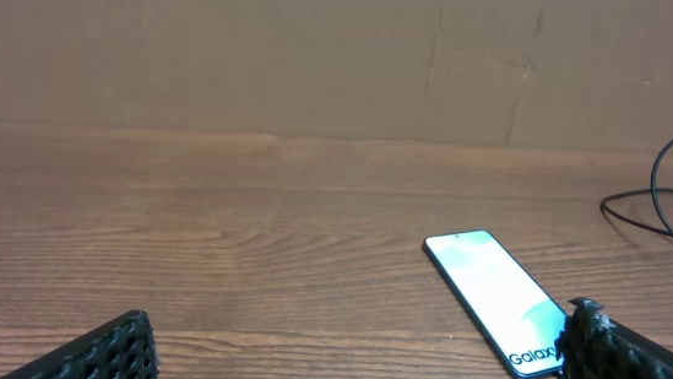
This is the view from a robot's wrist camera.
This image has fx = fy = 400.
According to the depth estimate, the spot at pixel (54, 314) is 30 centimeters from the camera.
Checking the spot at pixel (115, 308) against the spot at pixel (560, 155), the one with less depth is the spot at pixel (115, 308).
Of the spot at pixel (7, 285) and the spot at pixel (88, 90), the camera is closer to the spot at pixel (7, 285).
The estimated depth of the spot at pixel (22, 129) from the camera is 58 centimeters.
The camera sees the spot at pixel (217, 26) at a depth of 55 centimeters.
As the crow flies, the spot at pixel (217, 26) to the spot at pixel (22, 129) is 32 centimeters.
